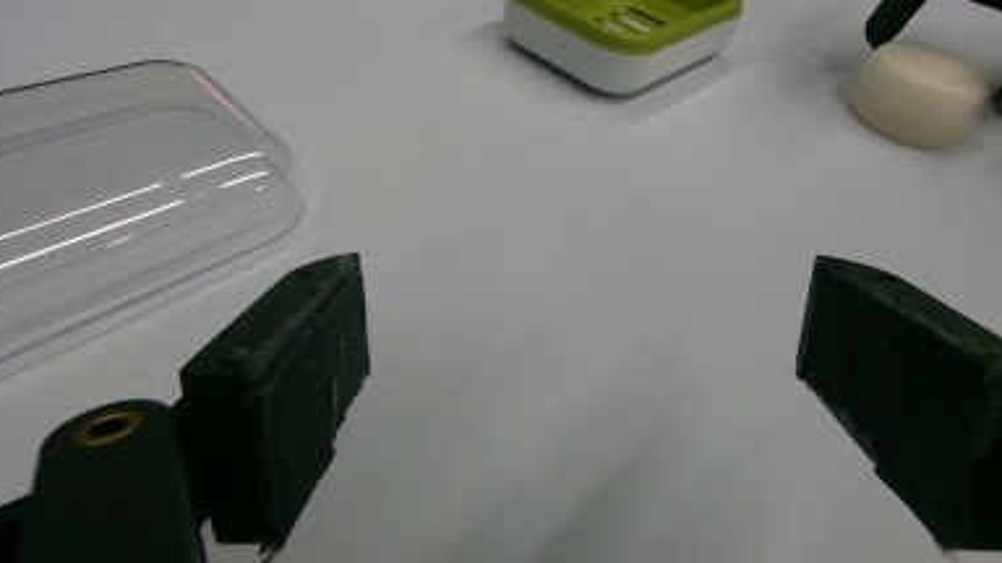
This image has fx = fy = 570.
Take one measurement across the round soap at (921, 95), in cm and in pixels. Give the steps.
Real span ≈ 6.0 cm
Edges: (901, 143), (941, 49)
Apparent span = √((941 - 901)² + (143 - 49)²) = 102 px
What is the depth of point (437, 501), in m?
0.149
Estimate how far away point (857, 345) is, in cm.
8.4
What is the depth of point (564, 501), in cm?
15.4
